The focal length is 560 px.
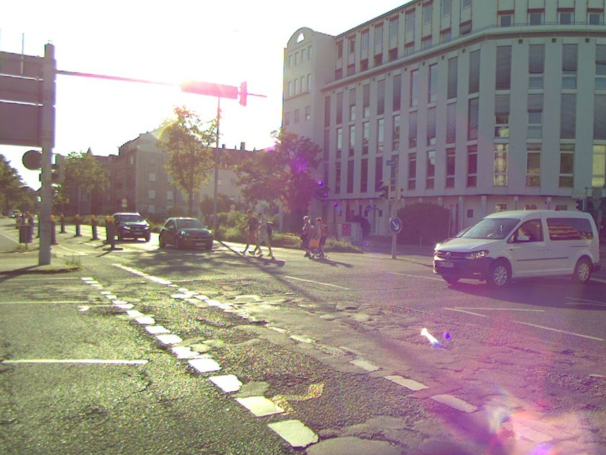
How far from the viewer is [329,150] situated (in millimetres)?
60967

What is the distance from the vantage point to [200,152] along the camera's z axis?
148ft

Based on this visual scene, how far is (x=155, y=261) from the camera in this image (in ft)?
57.4

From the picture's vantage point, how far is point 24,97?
17.6 meters

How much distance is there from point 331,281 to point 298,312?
3.96 metres

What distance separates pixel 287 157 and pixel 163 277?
45079 mm

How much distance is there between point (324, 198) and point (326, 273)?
162 ft

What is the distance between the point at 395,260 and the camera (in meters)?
19.0

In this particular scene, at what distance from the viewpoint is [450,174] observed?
153 feet

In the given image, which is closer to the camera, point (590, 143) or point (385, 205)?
point (590, 143)

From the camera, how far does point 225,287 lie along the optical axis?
36.9ft

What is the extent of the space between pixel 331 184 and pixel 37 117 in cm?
4449

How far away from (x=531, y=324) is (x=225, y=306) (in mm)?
4637

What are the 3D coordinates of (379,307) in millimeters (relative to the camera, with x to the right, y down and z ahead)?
(1273, 1261, 9148)

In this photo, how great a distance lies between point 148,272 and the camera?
14062mm

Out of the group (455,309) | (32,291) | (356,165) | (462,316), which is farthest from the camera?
(356,165)

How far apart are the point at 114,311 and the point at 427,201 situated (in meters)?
38.3

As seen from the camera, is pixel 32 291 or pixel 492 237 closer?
pixel 32 291

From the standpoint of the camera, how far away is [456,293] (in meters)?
10.6

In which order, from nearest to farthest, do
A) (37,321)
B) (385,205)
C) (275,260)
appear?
(37,321) < (275,260) < (385,205)

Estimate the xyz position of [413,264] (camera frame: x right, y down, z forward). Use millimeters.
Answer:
(3468, 1102, 17245)

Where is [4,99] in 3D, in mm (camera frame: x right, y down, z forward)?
(-8777, -3644, 17388)

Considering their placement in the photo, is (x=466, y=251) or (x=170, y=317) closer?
(x=170, y=317)
